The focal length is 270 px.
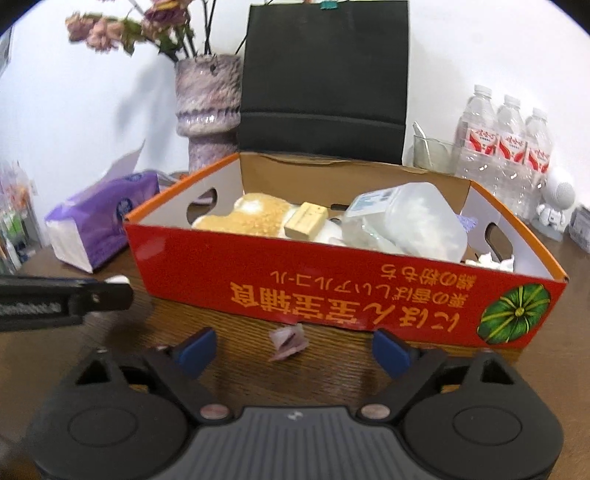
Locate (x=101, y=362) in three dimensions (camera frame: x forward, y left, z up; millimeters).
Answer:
(68, 63, -31)

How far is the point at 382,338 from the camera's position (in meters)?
0.12

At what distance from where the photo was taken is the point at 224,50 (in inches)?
16.82

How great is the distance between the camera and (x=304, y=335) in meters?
0.19

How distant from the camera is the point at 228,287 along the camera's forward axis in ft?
0.60

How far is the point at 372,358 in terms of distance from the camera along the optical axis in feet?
0.55

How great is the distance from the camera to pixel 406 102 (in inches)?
12.14

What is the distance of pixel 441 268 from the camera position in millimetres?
138

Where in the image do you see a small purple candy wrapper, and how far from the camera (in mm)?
(288, 341), 180 mm

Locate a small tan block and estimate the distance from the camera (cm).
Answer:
(305,219), 20.7 cm

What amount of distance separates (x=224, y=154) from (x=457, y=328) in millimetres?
463

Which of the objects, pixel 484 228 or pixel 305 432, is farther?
pixel 484 228

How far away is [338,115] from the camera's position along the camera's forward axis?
0.36m

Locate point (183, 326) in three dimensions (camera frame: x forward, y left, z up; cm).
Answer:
(19.1, 8.5, -4.6)

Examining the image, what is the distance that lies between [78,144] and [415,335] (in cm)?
109.7

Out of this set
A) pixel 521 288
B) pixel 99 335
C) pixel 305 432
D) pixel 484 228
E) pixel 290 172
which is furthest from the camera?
pixel 290 172

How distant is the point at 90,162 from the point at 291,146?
0.78 m

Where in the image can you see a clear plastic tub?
(409, 221)

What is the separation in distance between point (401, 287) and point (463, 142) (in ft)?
1.26

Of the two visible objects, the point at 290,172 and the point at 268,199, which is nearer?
the point at 268,199

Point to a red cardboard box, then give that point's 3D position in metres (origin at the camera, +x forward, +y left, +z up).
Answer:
(332, 280), at (0.160, -0.021, -0.008)
